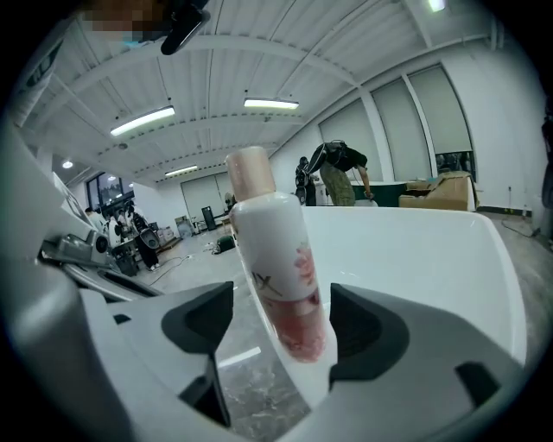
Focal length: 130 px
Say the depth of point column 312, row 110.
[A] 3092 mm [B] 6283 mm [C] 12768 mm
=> [A] 3092 mm
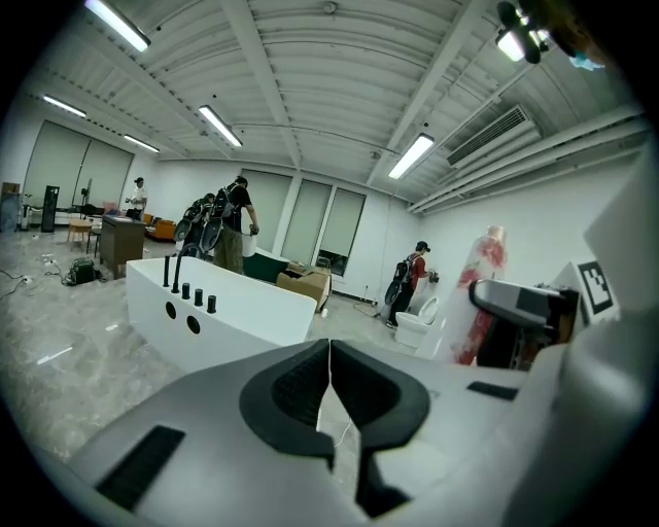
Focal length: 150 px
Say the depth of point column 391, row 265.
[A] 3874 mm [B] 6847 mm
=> [A] 3874 mm
